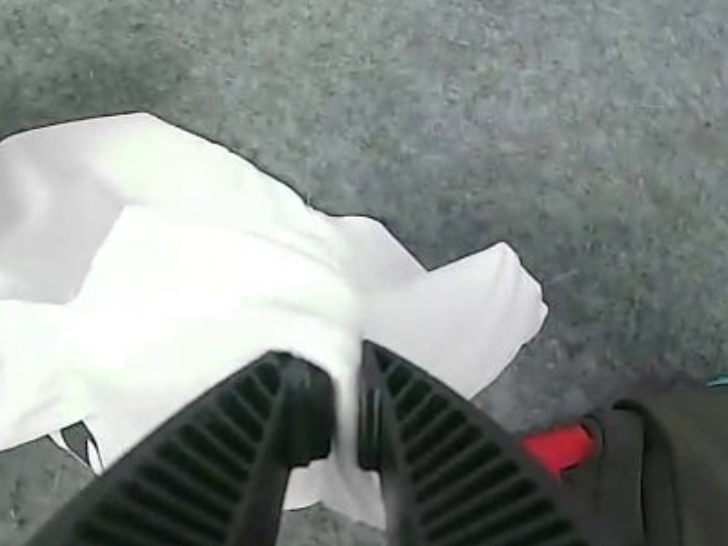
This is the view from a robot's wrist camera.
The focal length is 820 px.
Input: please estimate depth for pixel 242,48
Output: 14.2in
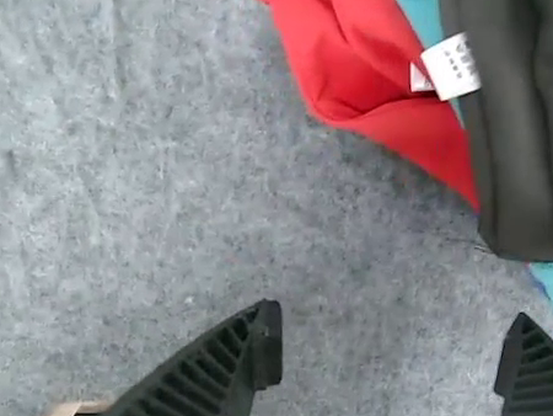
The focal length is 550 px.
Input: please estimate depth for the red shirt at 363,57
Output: 7.4in
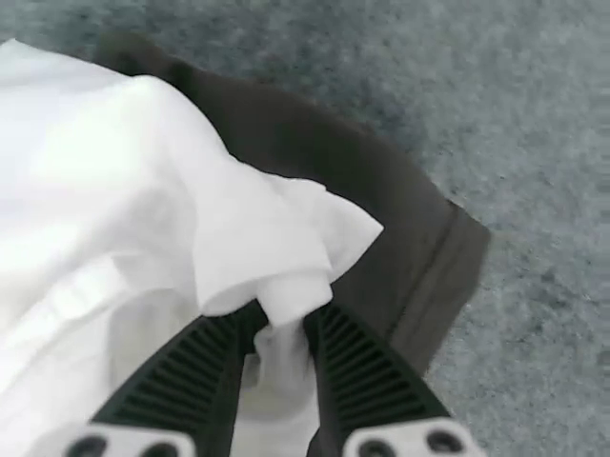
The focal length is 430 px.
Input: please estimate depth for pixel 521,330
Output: 9.0in
